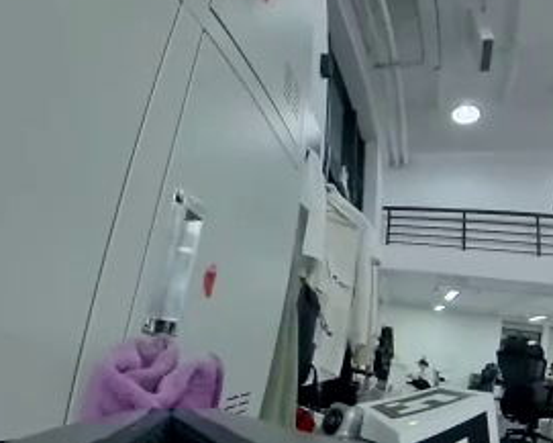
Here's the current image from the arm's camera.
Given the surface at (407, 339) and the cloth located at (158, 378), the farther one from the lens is the surface at (407, 339).
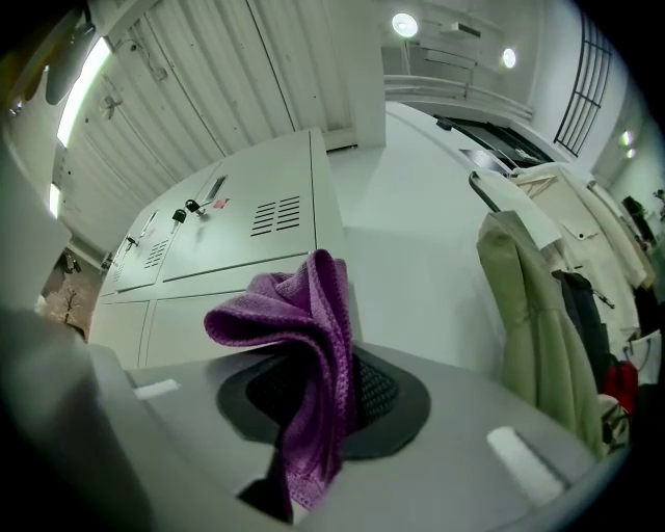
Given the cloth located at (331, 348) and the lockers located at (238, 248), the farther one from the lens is the lockers.
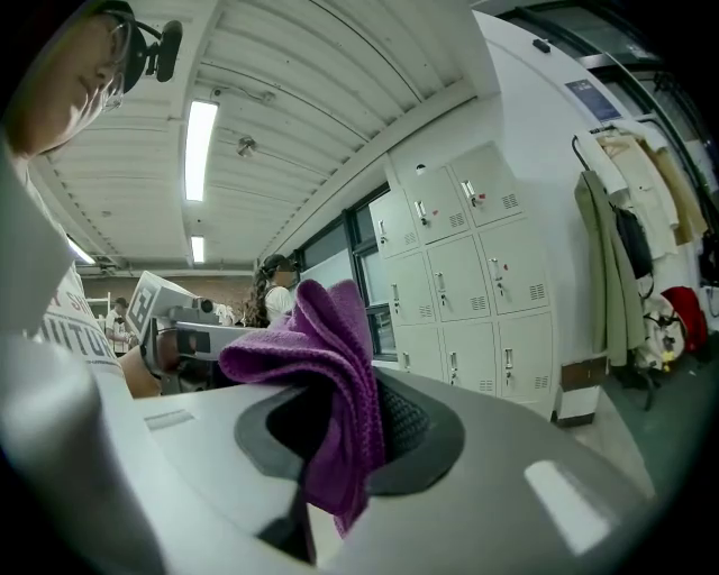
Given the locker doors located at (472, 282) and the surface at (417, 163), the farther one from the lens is the surface at (417, 163).
